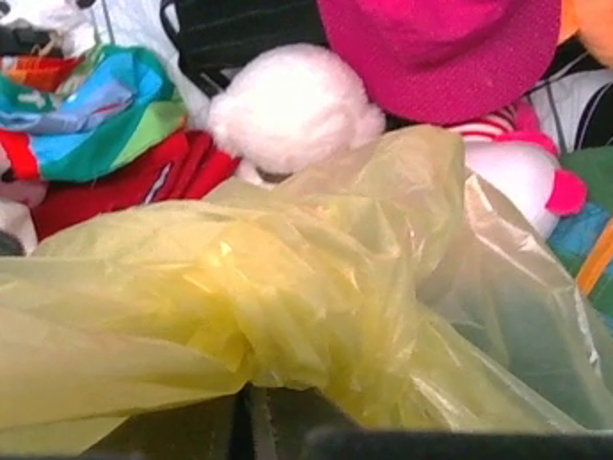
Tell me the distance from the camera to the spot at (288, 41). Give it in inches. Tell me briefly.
Approximately 23.1in.
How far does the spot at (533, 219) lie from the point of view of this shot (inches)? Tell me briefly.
Looks like 20.3in.
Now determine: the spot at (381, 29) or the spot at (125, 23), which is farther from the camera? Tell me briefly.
Farther: the spot at (125, 23)
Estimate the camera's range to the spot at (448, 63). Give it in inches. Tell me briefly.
20.4in from the camera.
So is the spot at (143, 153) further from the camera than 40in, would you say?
No.
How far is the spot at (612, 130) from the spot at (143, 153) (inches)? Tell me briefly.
Just about 16.7in.
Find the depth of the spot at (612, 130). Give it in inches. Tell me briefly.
About 25.5in from the camera.
